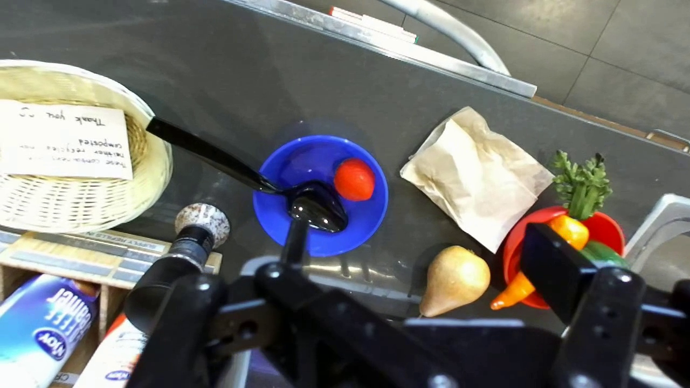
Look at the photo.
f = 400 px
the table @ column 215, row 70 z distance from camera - 393 millimetres.
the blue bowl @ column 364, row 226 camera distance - 439 millimetres.
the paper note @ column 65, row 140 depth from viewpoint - 399 millimetres.
